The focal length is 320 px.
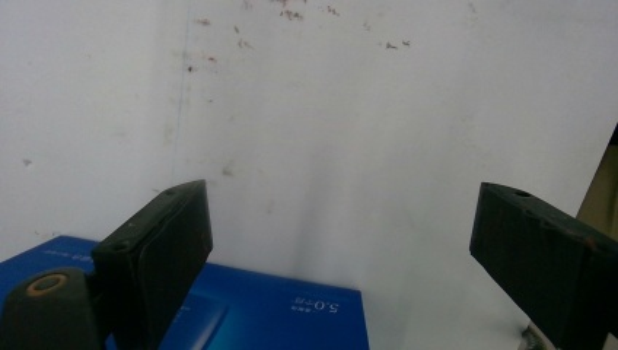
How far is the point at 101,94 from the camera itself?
22.6cm

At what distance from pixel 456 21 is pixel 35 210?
0.342 m

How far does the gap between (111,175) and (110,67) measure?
0.079 meters

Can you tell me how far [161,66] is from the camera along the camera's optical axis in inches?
8.63

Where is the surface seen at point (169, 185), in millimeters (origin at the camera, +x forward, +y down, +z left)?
(239, 8, 106)

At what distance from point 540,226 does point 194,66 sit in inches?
8.50

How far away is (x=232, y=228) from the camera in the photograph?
244mm

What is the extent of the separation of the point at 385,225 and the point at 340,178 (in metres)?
0.050

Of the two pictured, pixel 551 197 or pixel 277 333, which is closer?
pixel 277 333

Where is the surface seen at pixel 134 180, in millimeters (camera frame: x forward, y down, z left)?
(240, 3, 133)

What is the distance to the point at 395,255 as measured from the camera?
0.243m

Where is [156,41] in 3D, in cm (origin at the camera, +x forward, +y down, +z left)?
(21.6, -9.2, 10.5)

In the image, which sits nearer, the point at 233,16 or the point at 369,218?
the point at 233,16

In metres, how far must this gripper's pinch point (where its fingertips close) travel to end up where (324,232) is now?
0.133

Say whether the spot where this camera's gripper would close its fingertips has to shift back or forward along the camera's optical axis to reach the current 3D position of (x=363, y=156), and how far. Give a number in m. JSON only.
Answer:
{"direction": "forward", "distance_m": 0.113}

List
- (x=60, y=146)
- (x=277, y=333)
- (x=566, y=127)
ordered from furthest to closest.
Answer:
(x=60, y=146) > (x=566, y=127) > (x=277, y=333)

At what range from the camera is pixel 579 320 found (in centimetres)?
6.4

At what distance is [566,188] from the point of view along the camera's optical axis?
225 mm

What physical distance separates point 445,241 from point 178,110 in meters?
0.219

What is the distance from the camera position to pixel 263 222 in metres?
0.242

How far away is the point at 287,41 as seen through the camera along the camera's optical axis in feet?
0.692

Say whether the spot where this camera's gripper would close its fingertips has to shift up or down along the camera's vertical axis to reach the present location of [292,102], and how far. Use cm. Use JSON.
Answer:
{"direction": "up", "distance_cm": 5.8}

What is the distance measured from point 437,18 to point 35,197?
1.067 feet

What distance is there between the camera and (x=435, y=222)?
23.5 cm

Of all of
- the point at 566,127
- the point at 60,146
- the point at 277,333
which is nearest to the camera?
the point at 277,333

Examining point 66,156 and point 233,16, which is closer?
point 233,16

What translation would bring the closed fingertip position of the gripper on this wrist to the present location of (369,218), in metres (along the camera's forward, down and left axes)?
(0.123, 0.024, -0.035)
